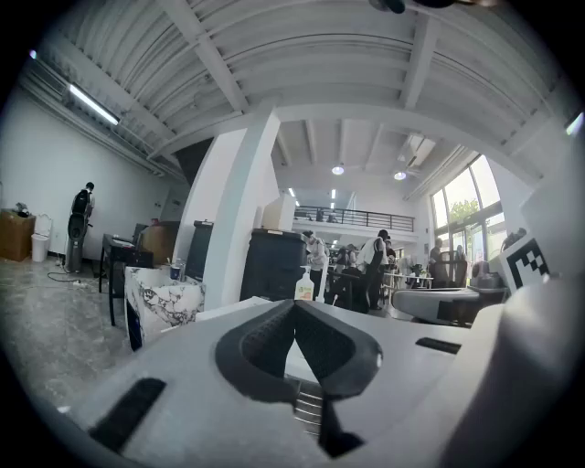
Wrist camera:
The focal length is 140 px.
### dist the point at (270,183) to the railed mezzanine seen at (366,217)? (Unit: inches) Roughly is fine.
~197 inches

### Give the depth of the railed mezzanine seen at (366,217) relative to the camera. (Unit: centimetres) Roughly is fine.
Approximately 617 centimetres.

